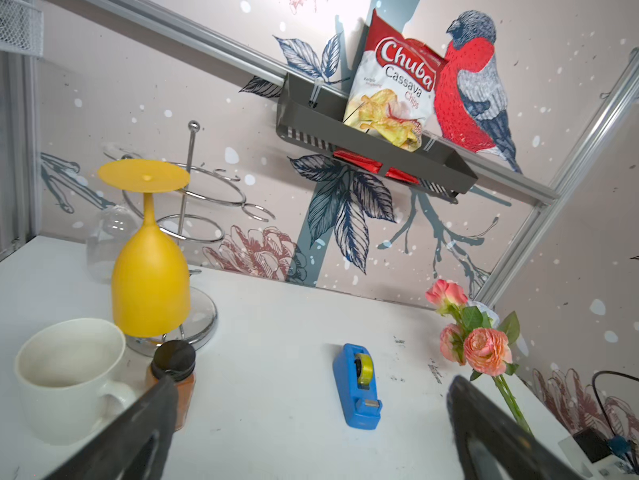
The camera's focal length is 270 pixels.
Of the surface at column 336, row 84 and the surface at column 153, row 442, the one nearer the lens is the surface at column 153, row 442.
The photo places the surface at column 514, row 269 at a depth of eighty-five centimetres.
The z-distance from the camera to the surface at column 458, row 33 is fifty-eight centimetres.
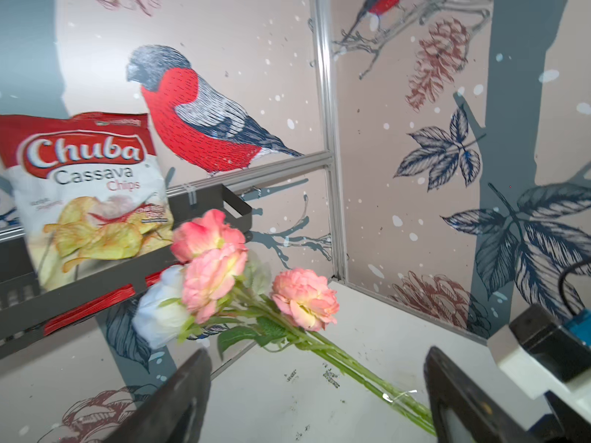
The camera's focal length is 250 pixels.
Of the surface at column 147, row 428 and the surface at column 545, row 108, the one nearer the lens is the surface at column 147, row 428.
The photo places the surface at column 69, row 99 at a depth of forty-two centimetres.
The z-distance from the camera to the surface at column 459, row 185 is fifty-six centimetres.
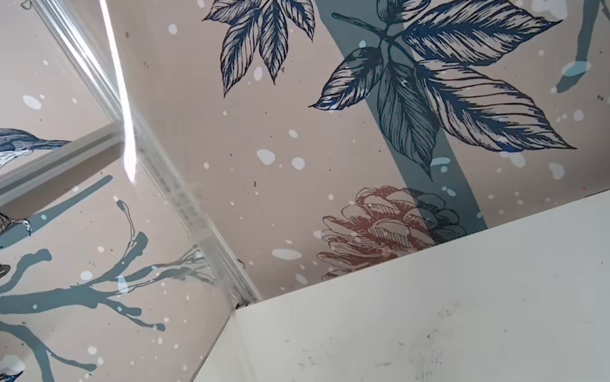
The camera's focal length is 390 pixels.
Of the surface at column 302, row 379 and the surface at column 282, row 299, the one nearer the lens is the surface at column 302, row 379.
The photo places the surface at column 272, row 90 at a depth of sixty-seven centimetres.
The z-distance from the camera to the surface at column 349, row 214 is seventy-four centimetres.
